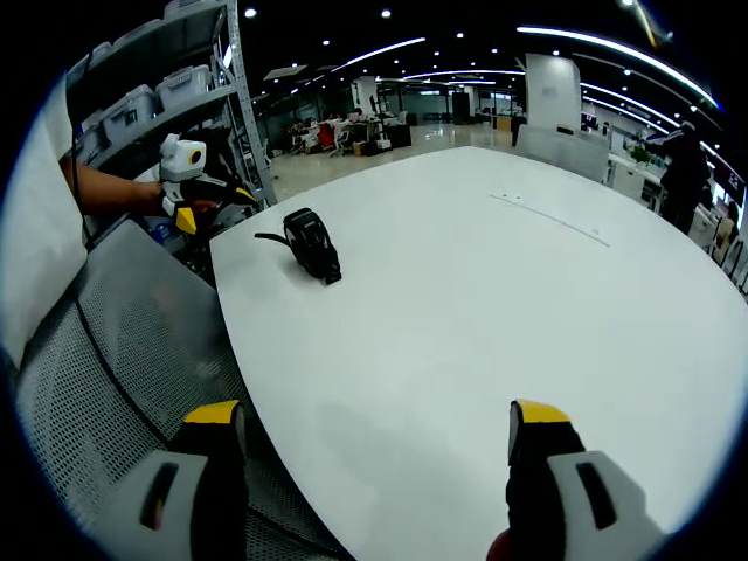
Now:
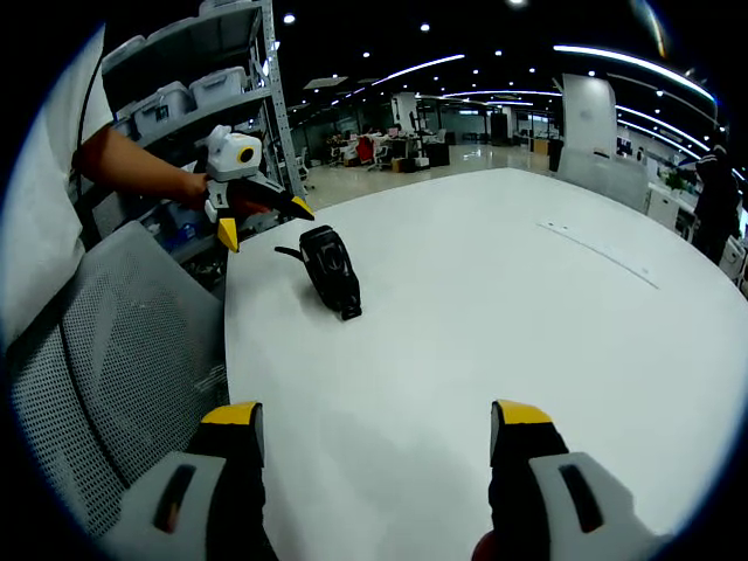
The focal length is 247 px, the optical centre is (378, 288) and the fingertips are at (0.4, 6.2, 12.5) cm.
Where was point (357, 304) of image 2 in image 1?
[337, 270]
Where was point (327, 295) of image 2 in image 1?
[311, 265]
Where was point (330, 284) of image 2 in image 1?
[313, 256]
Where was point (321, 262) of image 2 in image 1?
[305, 237]
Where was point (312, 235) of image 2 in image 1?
[294, 217]
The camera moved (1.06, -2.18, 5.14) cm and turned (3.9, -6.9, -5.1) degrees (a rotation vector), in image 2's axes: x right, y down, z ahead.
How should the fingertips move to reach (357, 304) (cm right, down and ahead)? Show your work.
Same point in image 1: (337, 270)
Lens distortion: small
Corrected for the turn = (337, 270) rotated by (-3.9, 6.9, 5.1) degrees = (368, 285)
Shift in y = 285 - 304 = -19 px
Pixels from centre = 285 - 288 = -3 px
Depth = (focal length × move down - pixels from centre × move ahead) / shift = (247 × (-2.18) - (-3) × 5.14) / (-19) = (-538.46 - (-15.42)) / (-19) = -523.04 / (-19) = 27.5 cm
Right of the camera = (x - centre x) × depth / focal length = (357 - 378) × 27.5 / 247 = -2.3 cm
Down from the camera = (y - centre y) × depth / focal length = (304 - 288) × 27.5 / 247 = 1.8 cm
From the fingertips = (right, down, depth) - fingertips = (-2.3, 1.8, 27.5) - (0.4, 6.2, 12.5) = (-2.7, -4.4, 15.0) cm
Would closing now pinch that exact spot? no
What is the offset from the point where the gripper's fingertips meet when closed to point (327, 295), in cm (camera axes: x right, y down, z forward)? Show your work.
Same point in image 1: (311, 265)
Lens distortion: too large to triangulate
Depth by eye ≈ 28.3 cm
Right of the camera = (x - centre x) × depth / focal length = (327 - 378) × 28.3 / 247 = -5.8 cm
Down from the camera = (y - centre y) × depth / focal length = (295 - 288) × 28.3 / 247 = 0.8 cm
From the fingertips = (right, down, depth) - fingertips = (-5.8, 0.8, 28.3) - (0.4, 6.2, 12.5) = (-6.2, -5.4, 15.8) cm
Would closing now pinch that exact spot? no
